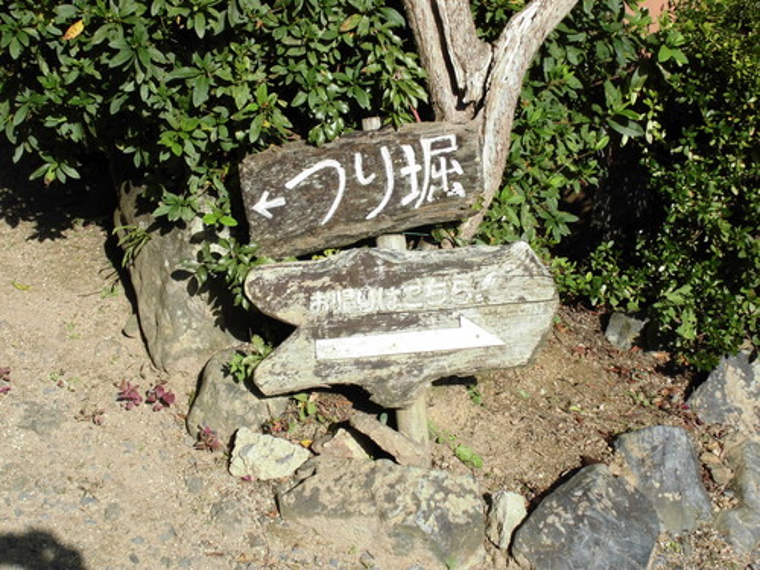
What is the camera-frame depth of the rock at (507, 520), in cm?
246.7
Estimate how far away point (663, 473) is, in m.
2.47
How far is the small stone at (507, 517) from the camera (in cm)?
246.7
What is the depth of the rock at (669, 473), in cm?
254.1
